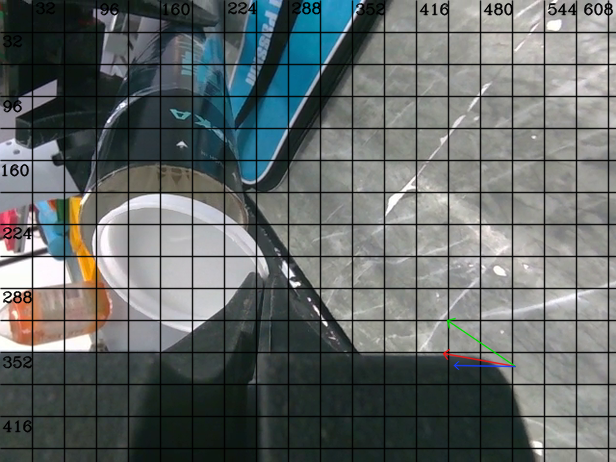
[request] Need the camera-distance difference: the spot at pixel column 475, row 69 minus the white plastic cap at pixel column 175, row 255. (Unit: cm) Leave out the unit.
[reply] 11.5
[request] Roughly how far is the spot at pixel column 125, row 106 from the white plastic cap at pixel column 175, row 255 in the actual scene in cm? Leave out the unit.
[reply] 7.4
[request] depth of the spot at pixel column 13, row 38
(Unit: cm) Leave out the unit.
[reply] 21.8
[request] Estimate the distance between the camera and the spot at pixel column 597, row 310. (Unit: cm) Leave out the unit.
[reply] 23.3
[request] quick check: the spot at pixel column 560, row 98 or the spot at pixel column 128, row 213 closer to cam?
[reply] spot at pixel column 128, row 213
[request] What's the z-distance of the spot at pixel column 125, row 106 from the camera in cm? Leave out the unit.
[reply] 17.6
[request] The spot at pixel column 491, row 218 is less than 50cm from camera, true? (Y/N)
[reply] Y
